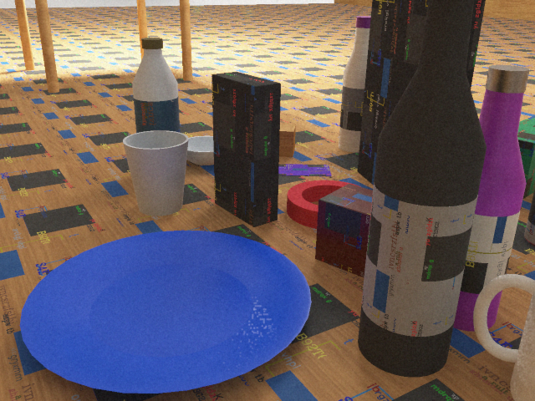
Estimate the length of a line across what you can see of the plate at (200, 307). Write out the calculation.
Real size ≈ 25.6 cm
Edges: (20, 326), (310, 297)
Size in pixels = √((310 - 20)² + (326 - 297)²) = 291 px
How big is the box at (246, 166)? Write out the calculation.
Real size ≈ 18.5 cm
Edges: (246, 74), (246, 222)
Size in pixels = 222 - 74 = 148 px
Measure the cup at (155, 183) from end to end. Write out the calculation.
Real size ≈ 11.9 cm
Edges: (155, 130), (155, 215)
Size in pixels = 215 - 130 = 85 px
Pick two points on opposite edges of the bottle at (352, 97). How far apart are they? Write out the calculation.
Real size ≈ 23.3 cm
Edges: (348, 151), (359, 16)
Size in pixels = √((359 - 348)² + (151 - 16)²) = 135 px
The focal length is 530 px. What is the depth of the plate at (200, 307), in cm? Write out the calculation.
Distance from the camera = focal length × real size / size in pixels = 530 × 25.6 / 291 = 46.6 cm
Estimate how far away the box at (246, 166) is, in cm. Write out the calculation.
Distance from the camera = focal length × real size / size in pixels = 530 × 18.5 / 148 = 66.2 cm
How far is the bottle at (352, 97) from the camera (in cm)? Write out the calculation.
Distance from the camera = focal length × real size / size in pixels = 530 × 23.3 / 135 = 91.5 cm
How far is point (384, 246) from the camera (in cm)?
39.9
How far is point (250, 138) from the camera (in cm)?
63.3
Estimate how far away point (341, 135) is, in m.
0.97
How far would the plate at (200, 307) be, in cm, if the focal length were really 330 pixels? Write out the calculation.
Distance from the camera = focal length × real size / size in pixels = 330 × 25.6 / 291 = 29.0 cm
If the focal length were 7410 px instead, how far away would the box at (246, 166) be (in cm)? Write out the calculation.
Distance from the camera = focal length × real size / size in pixels = 7410 × 18.5 / 148 = 926.2 cm
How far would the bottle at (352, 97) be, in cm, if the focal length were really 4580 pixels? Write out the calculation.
Distance from the camera = focal length × real size / size in pixels = 4580 × 23.3 / 135 = 790.5 cm
